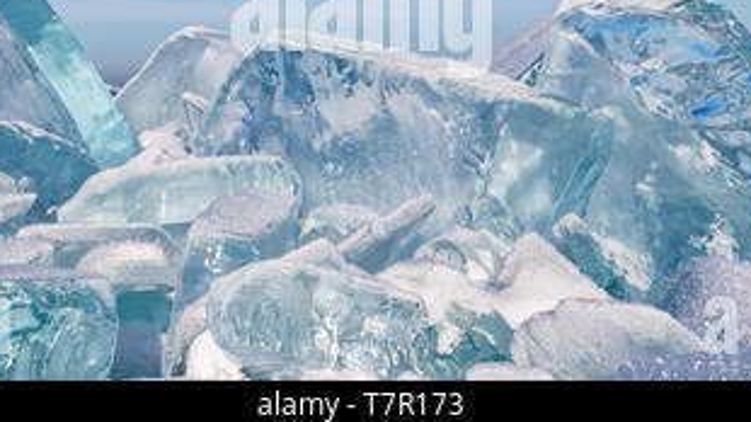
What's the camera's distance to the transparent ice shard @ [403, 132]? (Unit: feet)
11.9
